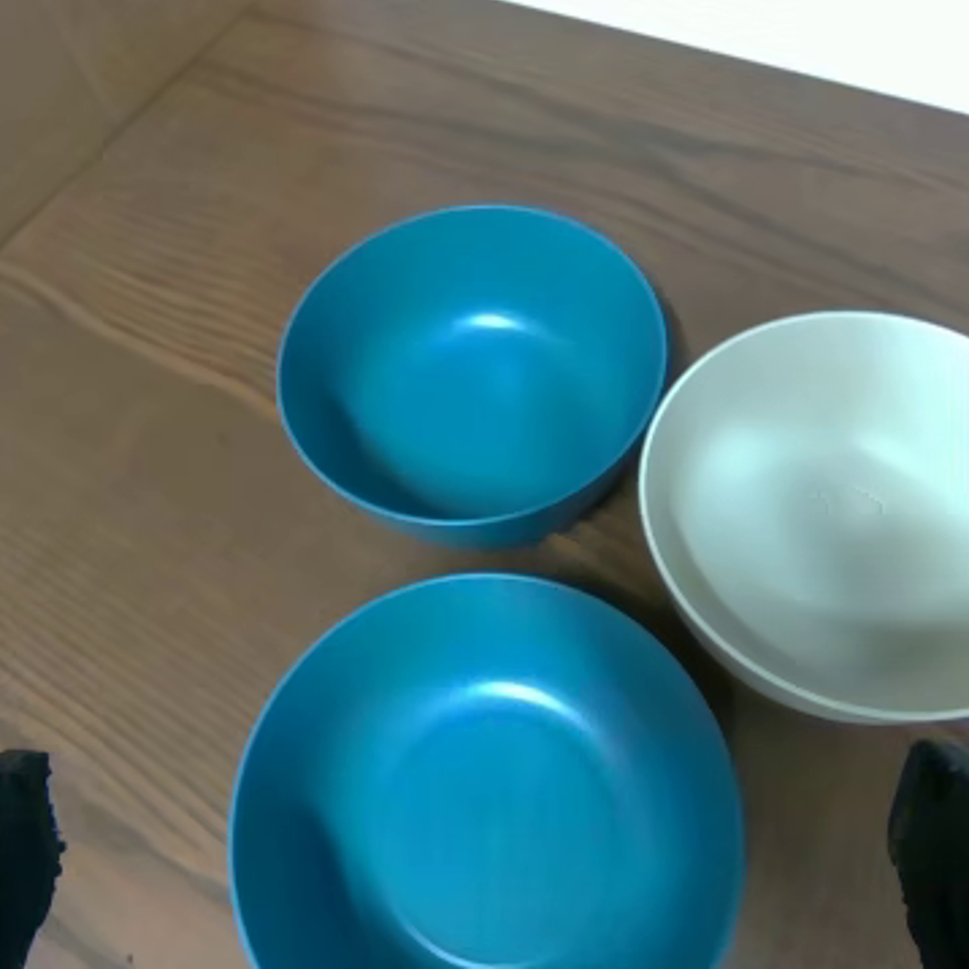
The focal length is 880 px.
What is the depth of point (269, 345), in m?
0.478
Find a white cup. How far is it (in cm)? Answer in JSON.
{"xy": [886, 526], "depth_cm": 38.2}
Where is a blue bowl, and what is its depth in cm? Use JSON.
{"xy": [488, 821], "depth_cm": 33.9}
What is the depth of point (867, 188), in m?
0.479
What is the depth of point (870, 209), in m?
0.472
